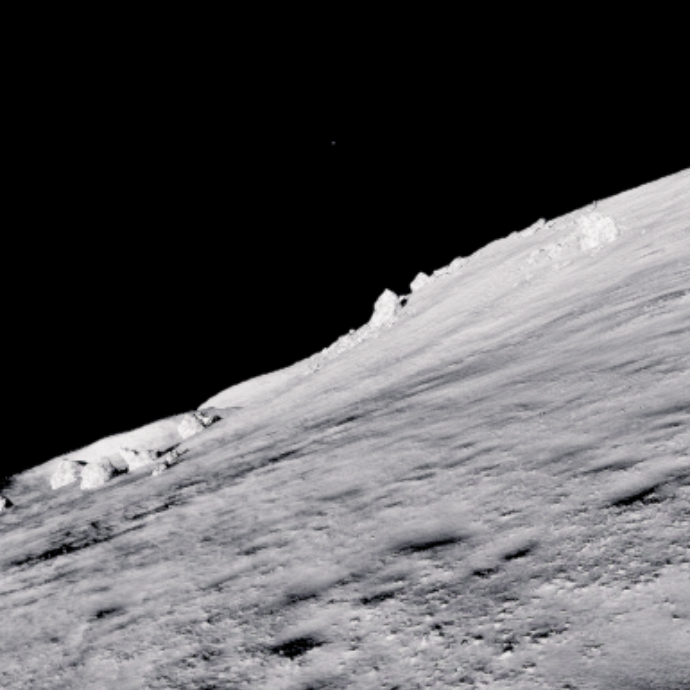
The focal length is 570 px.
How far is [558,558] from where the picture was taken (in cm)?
475

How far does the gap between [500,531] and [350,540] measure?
8.23 ft

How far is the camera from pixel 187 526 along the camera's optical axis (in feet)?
44.3

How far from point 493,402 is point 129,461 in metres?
44.8

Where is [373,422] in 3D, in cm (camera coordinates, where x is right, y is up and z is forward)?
(97, -250, 1798)

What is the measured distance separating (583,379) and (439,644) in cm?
876

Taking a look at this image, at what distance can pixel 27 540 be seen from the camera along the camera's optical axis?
27.2 metres

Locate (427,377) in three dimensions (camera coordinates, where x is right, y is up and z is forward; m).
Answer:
(3.67, -1.49, 24.64)

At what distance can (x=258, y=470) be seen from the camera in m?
17.8

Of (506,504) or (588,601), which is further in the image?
(506,504)

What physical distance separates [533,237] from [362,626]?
5349cm

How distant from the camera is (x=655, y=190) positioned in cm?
4655

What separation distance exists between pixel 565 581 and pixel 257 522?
7612 millimetres

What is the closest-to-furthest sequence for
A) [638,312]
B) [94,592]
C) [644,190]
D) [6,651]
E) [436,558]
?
[436,558], [6,651], [94,592], [638,312], [644,190]

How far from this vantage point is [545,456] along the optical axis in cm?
779

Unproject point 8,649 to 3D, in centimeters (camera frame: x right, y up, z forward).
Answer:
(-516, -478, 920)

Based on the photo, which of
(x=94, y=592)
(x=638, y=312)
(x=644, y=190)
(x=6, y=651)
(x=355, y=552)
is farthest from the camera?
(x=644, y=190)

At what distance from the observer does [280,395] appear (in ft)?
174

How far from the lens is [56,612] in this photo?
10355mm

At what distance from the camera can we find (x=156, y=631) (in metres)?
7.22

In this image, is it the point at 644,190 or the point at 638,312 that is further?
the point at 644,190

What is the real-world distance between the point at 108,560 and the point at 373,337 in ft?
136
